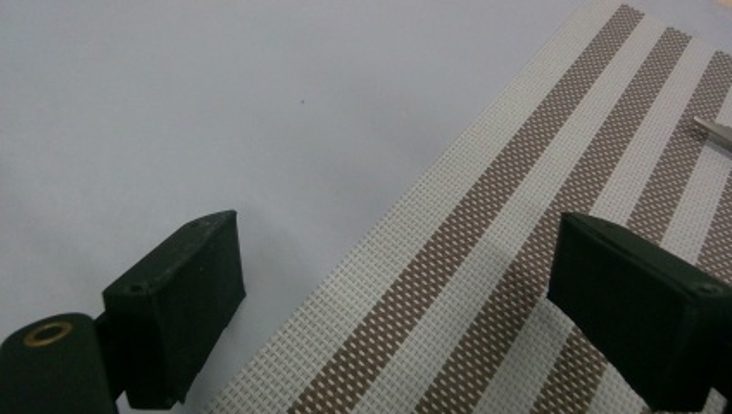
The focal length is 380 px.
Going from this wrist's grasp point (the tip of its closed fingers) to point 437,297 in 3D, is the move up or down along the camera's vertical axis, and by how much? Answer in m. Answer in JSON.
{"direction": "down", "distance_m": 0.019}

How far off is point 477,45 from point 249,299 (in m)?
0.131

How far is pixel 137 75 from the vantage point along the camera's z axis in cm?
13.0

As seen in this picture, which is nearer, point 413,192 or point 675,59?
point 413,192

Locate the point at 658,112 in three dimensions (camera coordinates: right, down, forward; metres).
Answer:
(0.115, -0.037, 0.146)

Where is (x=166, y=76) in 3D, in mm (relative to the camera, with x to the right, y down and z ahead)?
(-69, -45, 130)

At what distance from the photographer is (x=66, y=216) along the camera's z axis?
10.4cm

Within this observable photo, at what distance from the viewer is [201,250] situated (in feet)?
0.228

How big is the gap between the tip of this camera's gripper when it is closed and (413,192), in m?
0.014

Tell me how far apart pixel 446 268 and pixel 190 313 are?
0.224 ft

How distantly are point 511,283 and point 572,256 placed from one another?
0.029m

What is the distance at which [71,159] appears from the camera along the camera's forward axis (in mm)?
112

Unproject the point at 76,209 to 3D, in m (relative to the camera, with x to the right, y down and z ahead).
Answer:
(-0.081, 0.001, 0.105)

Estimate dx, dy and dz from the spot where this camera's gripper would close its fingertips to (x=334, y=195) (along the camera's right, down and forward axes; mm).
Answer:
(-18, -10, 3)

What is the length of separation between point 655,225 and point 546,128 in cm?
4.7

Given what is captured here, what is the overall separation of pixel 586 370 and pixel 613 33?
148 mm

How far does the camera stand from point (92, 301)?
0.310ft

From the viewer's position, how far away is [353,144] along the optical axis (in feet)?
0.410

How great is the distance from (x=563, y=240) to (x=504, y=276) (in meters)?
0.028

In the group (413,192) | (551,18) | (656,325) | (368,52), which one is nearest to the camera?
(656,325)

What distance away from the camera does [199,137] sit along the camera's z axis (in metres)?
0.120

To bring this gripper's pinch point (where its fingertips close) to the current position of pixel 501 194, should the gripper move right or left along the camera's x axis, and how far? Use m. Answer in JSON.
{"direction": "right", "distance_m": 0.035}

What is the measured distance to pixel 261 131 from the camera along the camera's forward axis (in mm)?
123

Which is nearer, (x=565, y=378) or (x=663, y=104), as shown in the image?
(x=565, y=378)

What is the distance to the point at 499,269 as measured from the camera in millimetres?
109

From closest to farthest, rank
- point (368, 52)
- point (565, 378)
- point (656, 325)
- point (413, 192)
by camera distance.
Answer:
point (656, 325) → point (565, 378) → point (413, 192) → point (368, 52)

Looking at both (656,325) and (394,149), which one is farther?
(394,149)
